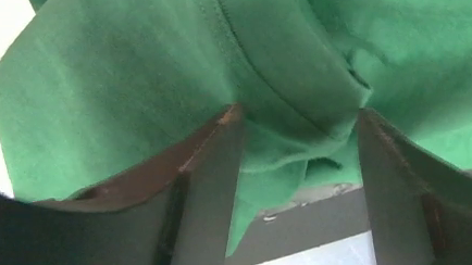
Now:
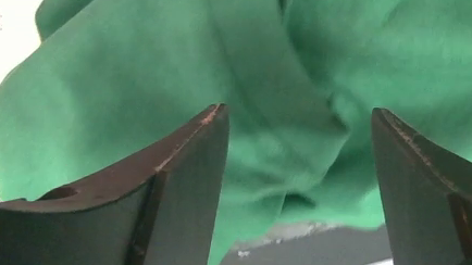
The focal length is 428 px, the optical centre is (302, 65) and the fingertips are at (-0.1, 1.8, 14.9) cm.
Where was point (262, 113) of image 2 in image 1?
[273, 82]
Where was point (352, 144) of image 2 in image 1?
[377, 100]
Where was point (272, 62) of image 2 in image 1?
[279, 23]
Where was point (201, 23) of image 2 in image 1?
out of view
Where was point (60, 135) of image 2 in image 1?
[62, 113]
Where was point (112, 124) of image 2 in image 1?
[114, 98]
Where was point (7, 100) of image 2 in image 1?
[5, 81]
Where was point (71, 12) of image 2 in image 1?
out of view
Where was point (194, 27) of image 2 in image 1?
out of view
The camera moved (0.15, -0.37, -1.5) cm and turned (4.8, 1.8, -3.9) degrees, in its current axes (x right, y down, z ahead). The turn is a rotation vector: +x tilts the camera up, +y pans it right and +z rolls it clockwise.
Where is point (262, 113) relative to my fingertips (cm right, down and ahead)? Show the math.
Same point in image 1: (273, 82)
Lens distortion: small
Corrected for the turn = (273, 82) rotated by (-4.8, -1.8, 3.9) degrees = (257, 116)
Parallax in x = 257 - 262 = -5 px, too small to triangulate
Depth by eye ≈ 16.2 cm
Right of the camera = (x - centre x) × depth / focal length = (262 - 302) × 16.2 / 428 = -1.5 cm
Down from the camera = (y - centre y) × depth / focal length = (113 - 65) × 16.2 / 428 = 1.8 cm
Offset = (right, down, depth) - fingertips = (-1.5, 1.8, 16.2) - (-0.1, 1.8, 14.9) = (-1.4, 0.0, 1.3) cm
Is that point where the fingertips would close? maybe
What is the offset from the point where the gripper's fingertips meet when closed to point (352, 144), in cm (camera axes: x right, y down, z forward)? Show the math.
Same point in image 1: (377, 100)
Lens distortion: small
Corrected for the turn = (377, 100) rotated by (-4.8, -1.8, 3.9) degrees = (360, 141)
Parallax in x = 360 - 352 = 8 px, too small to triangulate
Depth by eye ≈ 20.0 cm
Right of the camera = (x - centre x) × depth / focal length = (352 - 302) × 20.0 / 428 = 2.3 cm
Down from the camera = (y - centre y) × depth / focal length = (144 - 65) × 20.0 / 428 = 3.7 cm
Offset = (right, down, depth) - fingertips = (2.3, 3.7, 20.0) - (-0.1, 1.8, 14.9) = (2.4, 1.9, 5.1) cm
Is that point where the fingertips would close? no
